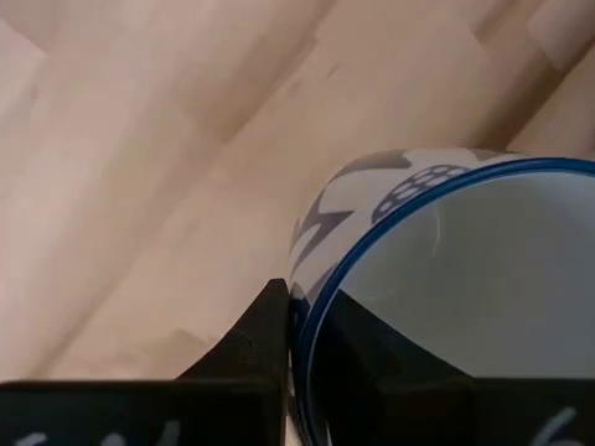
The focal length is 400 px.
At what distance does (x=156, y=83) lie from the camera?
0.19 meters

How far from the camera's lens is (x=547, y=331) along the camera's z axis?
4.82 inches

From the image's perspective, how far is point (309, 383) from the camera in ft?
0.26

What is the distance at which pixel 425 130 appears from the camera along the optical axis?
9.80 inches

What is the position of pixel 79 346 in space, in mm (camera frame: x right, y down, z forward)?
(-128, 72, 224)

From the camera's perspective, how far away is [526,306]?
0.13 metres

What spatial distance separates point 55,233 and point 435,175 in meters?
0.19

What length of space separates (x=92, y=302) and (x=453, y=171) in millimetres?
208

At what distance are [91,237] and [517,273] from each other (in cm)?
19.4

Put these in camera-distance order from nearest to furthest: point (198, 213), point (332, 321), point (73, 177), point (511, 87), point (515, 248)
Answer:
point (332, 321) → point (515, 248) → point (73, 177) → point (198, 213) → point (511, 87)

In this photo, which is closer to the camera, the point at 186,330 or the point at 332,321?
the point at 332,321

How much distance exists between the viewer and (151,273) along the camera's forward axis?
8.81 inches

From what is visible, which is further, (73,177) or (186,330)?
(186,330)

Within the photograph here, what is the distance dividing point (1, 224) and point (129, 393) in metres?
0.21

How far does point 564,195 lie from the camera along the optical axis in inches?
4.16

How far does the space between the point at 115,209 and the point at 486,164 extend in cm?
18.3

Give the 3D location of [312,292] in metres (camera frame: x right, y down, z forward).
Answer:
(0.003, 0.014, 0.079)

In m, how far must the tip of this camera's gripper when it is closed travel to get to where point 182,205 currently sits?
0.13

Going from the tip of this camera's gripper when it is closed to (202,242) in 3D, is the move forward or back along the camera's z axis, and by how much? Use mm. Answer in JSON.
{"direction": "forward", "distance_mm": 118}

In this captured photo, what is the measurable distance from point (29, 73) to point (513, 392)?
0.703ft

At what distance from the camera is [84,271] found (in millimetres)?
211

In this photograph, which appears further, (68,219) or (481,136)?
(481,136)

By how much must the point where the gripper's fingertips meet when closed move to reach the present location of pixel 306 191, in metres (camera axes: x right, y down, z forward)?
(0.004, -0.038, 0.128)

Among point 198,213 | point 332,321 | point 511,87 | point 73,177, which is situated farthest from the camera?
point 511,87

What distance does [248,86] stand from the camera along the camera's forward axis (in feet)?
0.68

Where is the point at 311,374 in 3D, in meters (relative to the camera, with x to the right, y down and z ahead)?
(0.003, 0.030, 0.079)

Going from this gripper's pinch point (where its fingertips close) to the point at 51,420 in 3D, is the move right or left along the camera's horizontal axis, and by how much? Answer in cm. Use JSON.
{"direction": "left", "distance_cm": 2.3}
